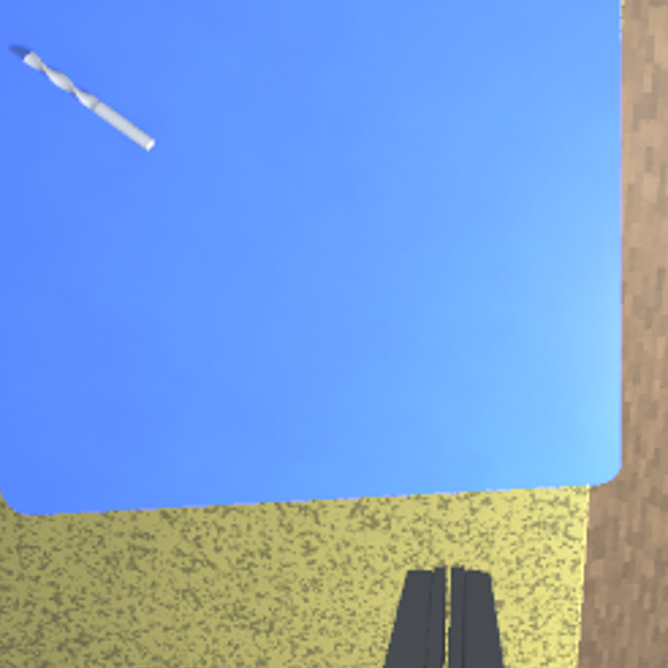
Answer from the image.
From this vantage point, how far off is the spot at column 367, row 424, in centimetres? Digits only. 34.9
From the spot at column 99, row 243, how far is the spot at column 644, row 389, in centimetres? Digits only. 122.2
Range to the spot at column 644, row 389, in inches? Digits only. 51.2
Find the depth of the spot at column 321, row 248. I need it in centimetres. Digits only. 31.6
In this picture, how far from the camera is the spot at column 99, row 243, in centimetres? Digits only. 33.6
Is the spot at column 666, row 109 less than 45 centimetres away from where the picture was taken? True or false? false
